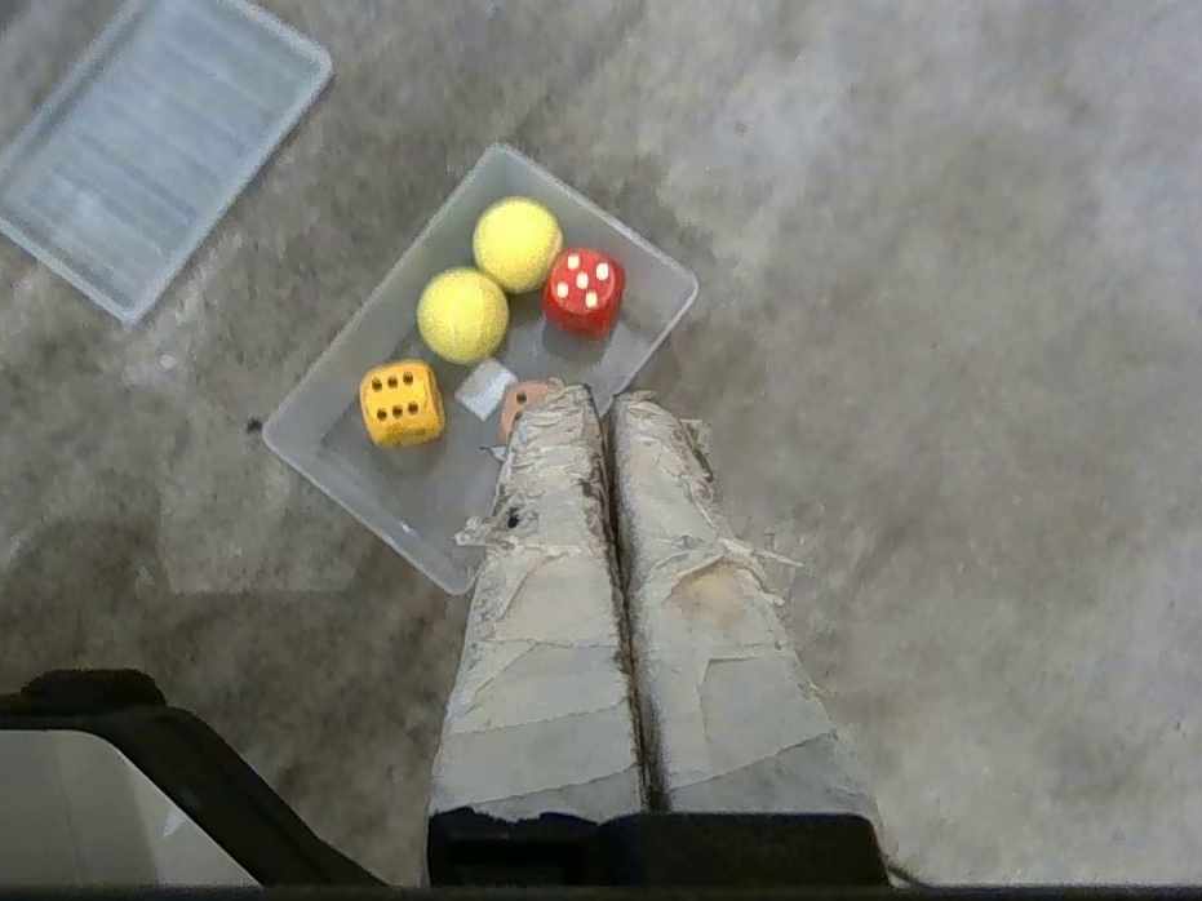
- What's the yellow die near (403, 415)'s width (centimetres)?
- about 5.6cm
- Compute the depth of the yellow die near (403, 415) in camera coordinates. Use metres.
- about 0.581m
